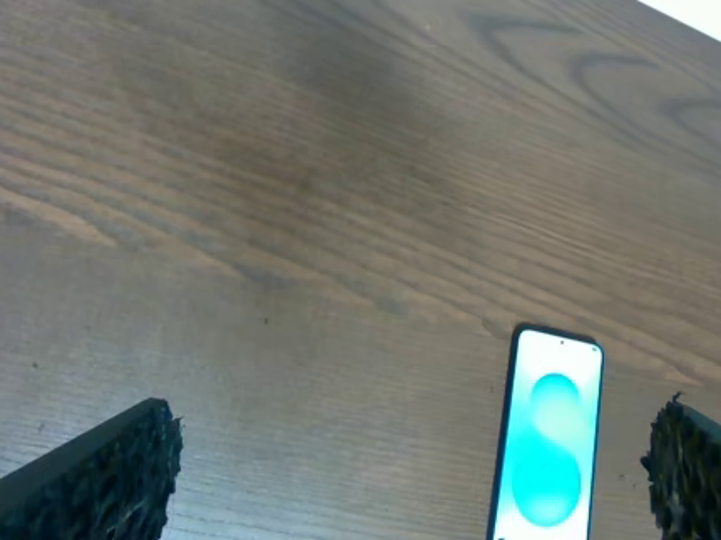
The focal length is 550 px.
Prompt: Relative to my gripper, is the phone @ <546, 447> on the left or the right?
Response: right

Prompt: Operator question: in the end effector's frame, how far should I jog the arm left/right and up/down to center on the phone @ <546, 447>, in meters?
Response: right 0.09 / down 0.23

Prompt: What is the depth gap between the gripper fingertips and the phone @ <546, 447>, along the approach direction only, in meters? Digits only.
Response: 0.21

